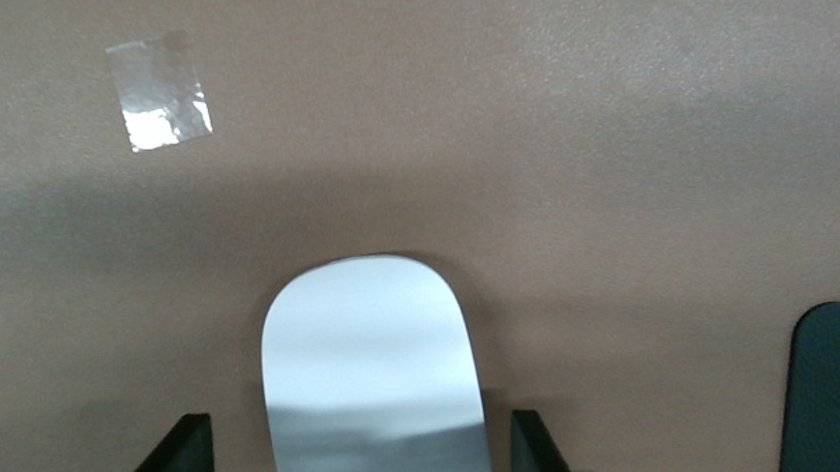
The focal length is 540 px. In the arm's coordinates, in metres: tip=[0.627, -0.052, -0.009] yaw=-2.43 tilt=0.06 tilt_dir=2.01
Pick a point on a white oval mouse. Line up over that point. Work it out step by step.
White oval mouse: at (373, 397)
Where the gripper would land: (363, 425)
Gap right in the picture ≈ 0.003 m
Gap up in the picture ≈ 0.016 m
Picture right, in the arm's axes = (cos(yaw), sin(yaw)) = (cos(-2.43), sin(-2.43)) = (-0.757, -0.653)
Picture up, in the arm's axes = (-sin(yaw), cos(yaw)) = (0.653, -0.757)
Move = gap right × picture right + gap up × picture up = 0.003 × (-0.757, -0.653) + 0.016 × (0.653, -0.757) = (0.008, -0.014) m
Target = tip + move = (0.627, -0.052) + (0.008, -0.014) = (0.635, -0.066) m
Length of the move = √(0.008² + (-0.014)²) = 0.016 m
Lined up before moving (within 0.02 m)? 0.016 < 0.02, so yes
